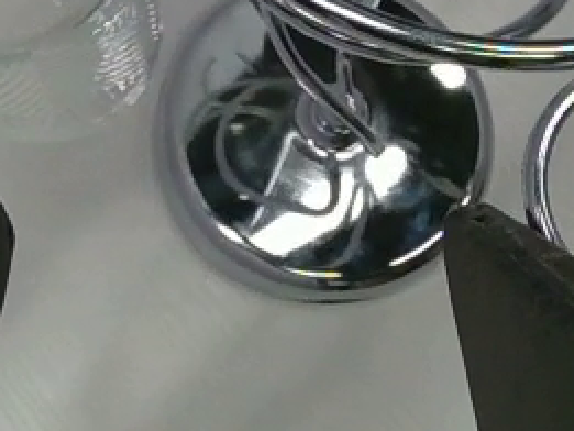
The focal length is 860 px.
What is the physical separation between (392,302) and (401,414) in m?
0.045

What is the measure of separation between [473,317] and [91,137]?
257mm

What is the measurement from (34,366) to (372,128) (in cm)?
16.7

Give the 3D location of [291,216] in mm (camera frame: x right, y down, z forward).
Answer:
(2, 0, 352)

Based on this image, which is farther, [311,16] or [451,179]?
[451,179]

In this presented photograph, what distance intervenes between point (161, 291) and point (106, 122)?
77 millimetres

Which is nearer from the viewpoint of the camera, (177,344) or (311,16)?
(311,16)

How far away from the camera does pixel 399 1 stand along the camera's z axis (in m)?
0.393

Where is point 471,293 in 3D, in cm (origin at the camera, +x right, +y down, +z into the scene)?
(3.0, 1.2, 14.2)

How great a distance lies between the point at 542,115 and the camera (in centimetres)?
39.3

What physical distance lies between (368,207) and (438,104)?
5.7 centimetres

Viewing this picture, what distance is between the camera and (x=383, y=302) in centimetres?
36.9

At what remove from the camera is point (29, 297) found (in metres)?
0.349

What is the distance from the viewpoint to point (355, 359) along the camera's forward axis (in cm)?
36.3

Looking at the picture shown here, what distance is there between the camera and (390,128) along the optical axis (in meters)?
0.364

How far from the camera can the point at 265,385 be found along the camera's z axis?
35.5 cm

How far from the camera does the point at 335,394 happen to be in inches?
14.11

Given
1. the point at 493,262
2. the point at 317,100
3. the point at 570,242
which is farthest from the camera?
the point at 570,242

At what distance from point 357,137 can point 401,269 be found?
0.187ft

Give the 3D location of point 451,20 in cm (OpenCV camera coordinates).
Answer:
(7.8, -9.2, 40.2)

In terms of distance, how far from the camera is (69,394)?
1.127 feet

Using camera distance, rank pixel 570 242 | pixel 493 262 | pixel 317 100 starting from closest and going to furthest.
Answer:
pixel 493 262
pixel 317 100
pixel 570 242

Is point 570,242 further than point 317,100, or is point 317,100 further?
point 570,242
